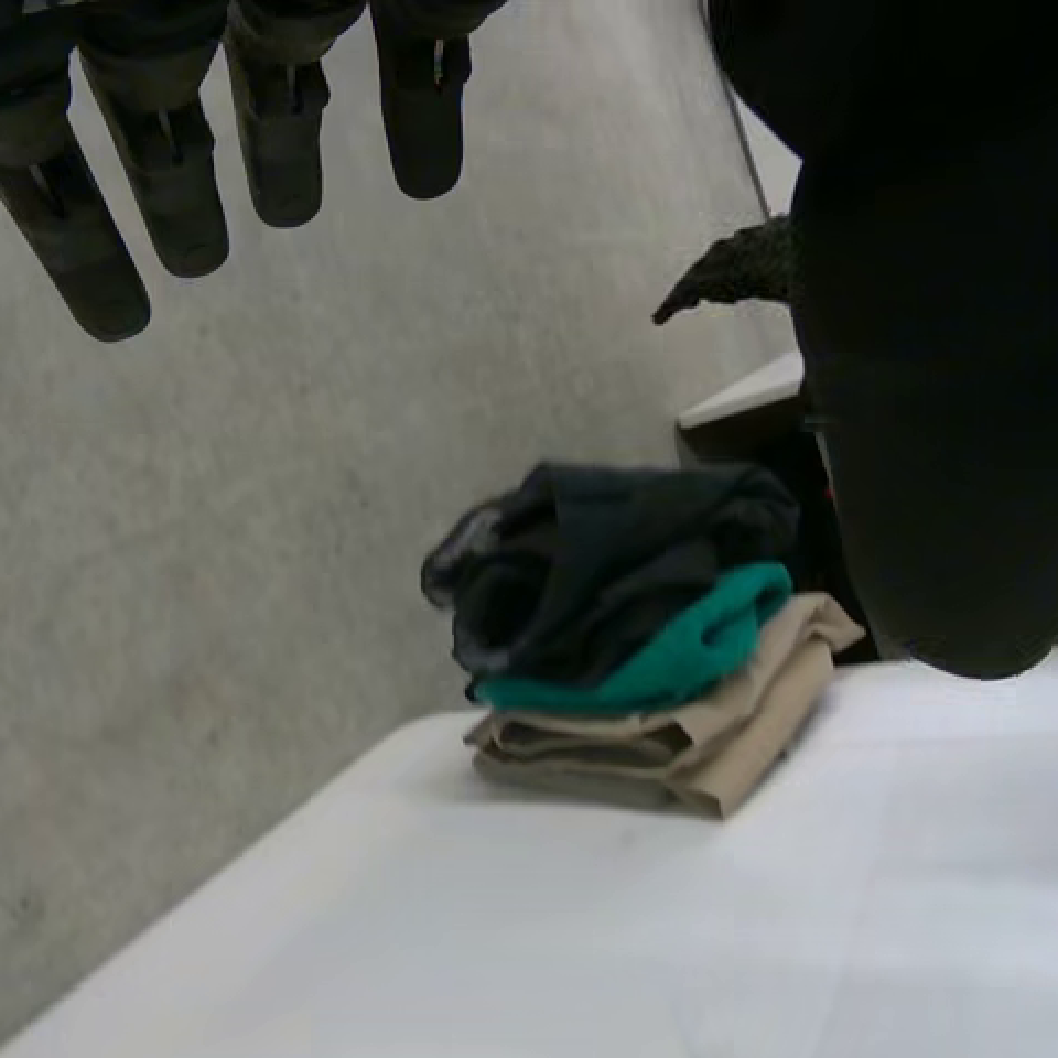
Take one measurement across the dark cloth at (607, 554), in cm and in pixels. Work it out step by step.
Actual size ≈ 13.1 cm
Edge pixels: (546, 465), (658, 628)
Size in pixels = √((658 - 546)² + (628 - 465)²) = 198 px
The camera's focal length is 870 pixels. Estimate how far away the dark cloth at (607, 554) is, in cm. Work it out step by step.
Depth = focal length · actual size / size in pixels = 870 · 13.1 / 198 = 57.6 cm
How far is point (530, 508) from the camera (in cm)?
59.8
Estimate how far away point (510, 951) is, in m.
0.49
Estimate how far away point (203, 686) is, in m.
0.79
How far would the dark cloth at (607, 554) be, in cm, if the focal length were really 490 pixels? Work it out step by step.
Depth = focal length · actual size / size in pixels = 490 · 13.1 / 198 = 32.4 cm
